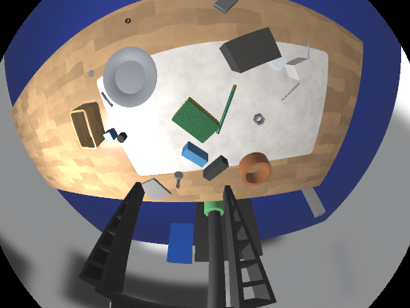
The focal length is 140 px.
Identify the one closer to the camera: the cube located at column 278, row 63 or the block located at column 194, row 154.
cube
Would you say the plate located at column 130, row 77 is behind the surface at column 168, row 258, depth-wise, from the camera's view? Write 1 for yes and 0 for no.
0
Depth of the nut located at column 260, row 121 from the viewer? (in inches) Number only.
13.2
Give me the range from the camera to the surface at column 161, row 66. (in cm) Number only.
25.9
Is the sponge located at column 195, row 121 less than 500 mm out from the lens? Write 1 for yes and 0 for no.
1
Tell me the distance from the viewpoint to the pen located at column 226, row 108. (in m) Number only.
0.315
